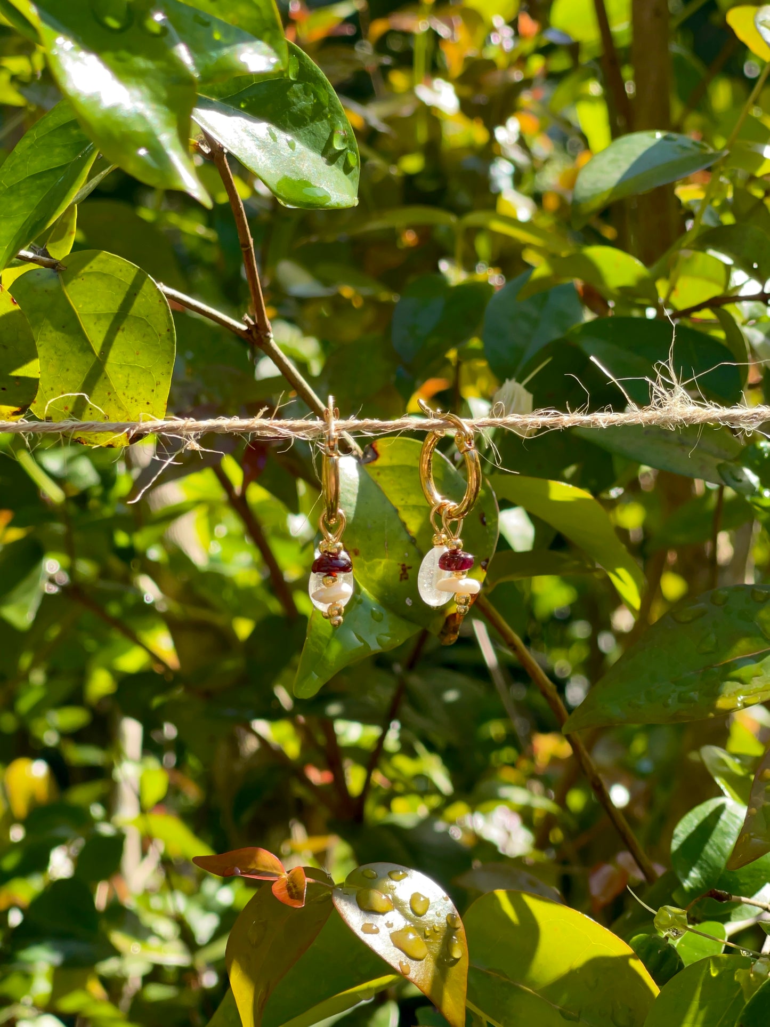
From the image, estimate how long the earring at (331, 527) really is. Roughly is fine. Tell me briefly.
0.03 m, roughly.
Order the earring at (331, 527) and the thin twig at (572, 738) by distance to the camera: which is closest? Tell me briefly.
That would be the earring.
How far off is the gold hoop at (469, 468) from whoever took this picture? Roughly is fine. Tell me briefly.
I'd say 0.19 m.
